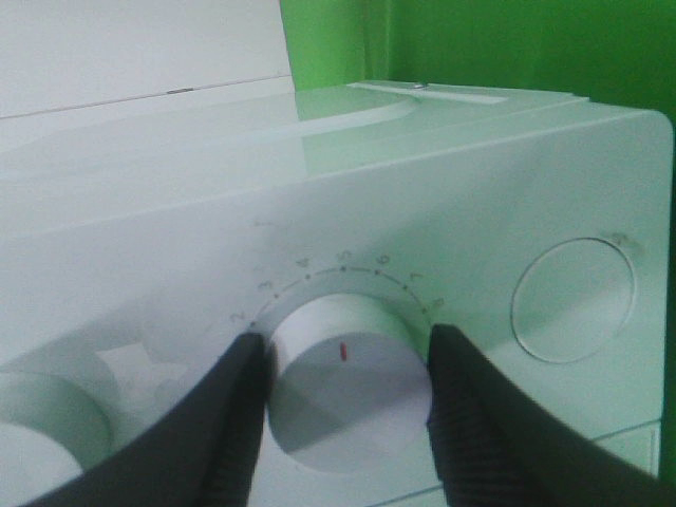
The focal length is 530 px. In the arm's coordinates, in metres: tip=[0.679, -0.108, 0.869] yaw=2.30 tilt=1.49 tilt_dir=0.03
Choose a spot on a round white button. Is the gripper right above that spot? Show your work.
Round white button: at (574, 298)
Where the gripper would land: (339, 371)
Offset right in the picture ~ -0.012 m (measured parallel to the ground, though from here the point appears right of the landing spot)
Offset up in the picture ~ -0.007 m (measured parallel to the ground, though from here the point appears above the landing spot)
Picture right, in the arm's axes = (cos(yaw), sin(yaw)) = (cos(2.30), sin(2.30)) = (-0.666, 0.746)
Picture up, in the arm's axes = (-sin(yaw), cos(yaw)) = (-0.746, -0.666)
Move = offset right * picture right + offset up * picture up = -0.012 * (-0.666, 0.746) + (-0.007) * (-0.746, -0.666) = (0.013, -0.004) m
New position = tip + move = (0.679, -0.108) + (0.013, -0.004) = (0.692, -0.112) m
Length of the move = sqrt(0.013**2 + (-0.004)**2) = 0.014 m
Lined up (within 0.02 m)? 0.014 < 0.02, so yes
